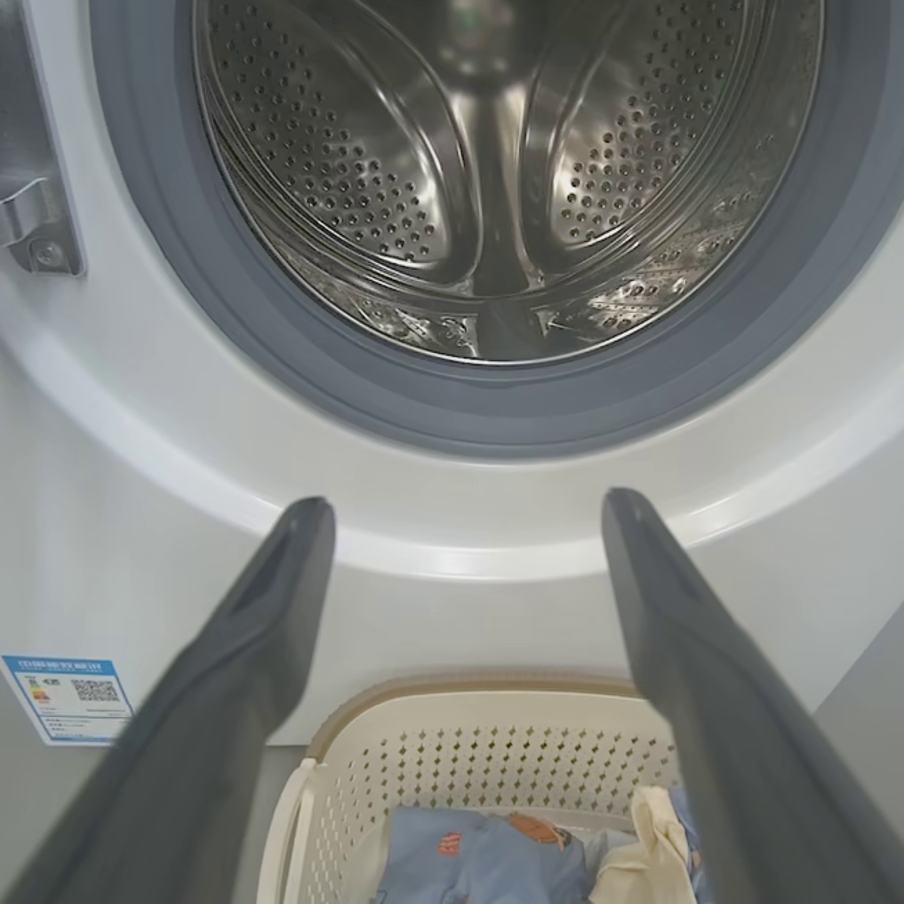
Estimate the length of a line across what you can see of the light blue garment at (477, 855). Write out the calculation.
Actual size ≈ 12.1 cm
Opposite edges: (388, 855), (583, 855)
Size in pixels = 583 - 388 = 195 px
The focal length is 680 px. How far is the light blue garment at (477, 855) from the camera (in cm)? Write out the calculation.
Depth = focal length · actual size / size in pixels = 680 · 12.1 / 195 = 42.2 cm
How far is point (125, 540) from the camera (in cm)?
34.7
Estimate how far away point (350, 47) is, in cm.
52.1
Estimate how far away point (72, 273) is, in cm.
27.1
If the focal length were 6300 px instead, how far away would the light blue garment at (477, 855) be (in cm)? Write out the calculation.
Depth = focal length · actual size / size in pixels = 6300 · 12.1 / 195 = 390.9 cm
